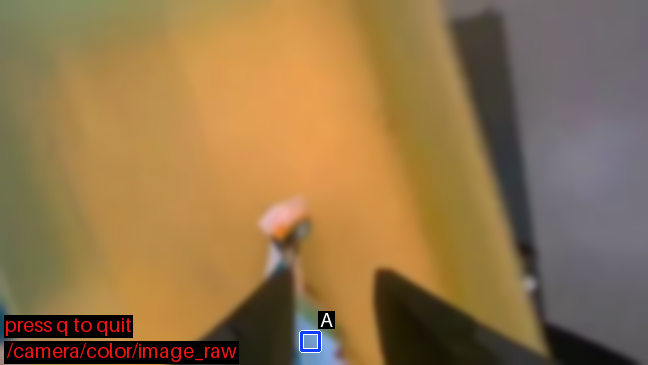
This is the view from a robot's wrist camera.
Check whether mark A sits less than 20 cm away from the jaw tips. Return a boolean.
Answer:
true
